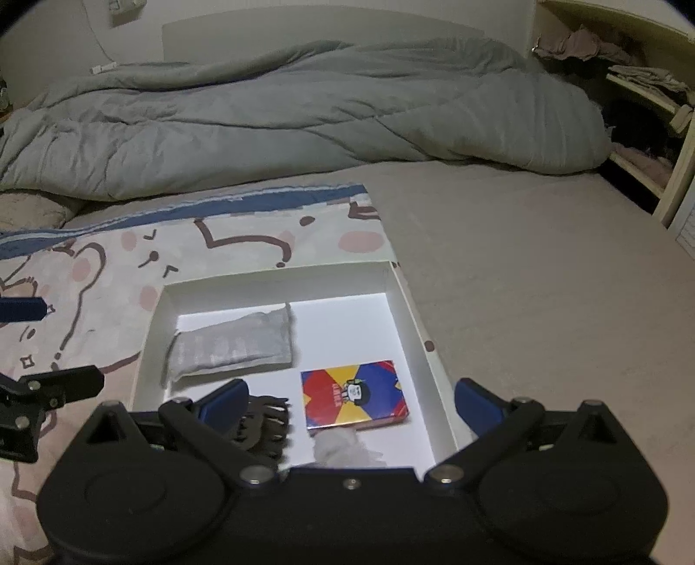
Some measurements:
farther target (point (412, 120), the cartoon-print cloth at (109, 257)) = point (412, 120)
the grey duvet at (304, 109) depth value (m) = 0.592
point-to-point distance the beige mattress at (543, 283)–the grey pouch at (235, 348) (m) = 0.442
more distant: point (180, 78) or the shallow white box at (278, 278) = point (180, 78)
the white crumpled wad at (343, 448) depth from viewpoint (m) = 0.231
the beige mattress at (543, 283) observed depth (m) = 0.440
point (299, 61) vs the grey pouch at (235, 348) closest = grey pouch at (235, 348)
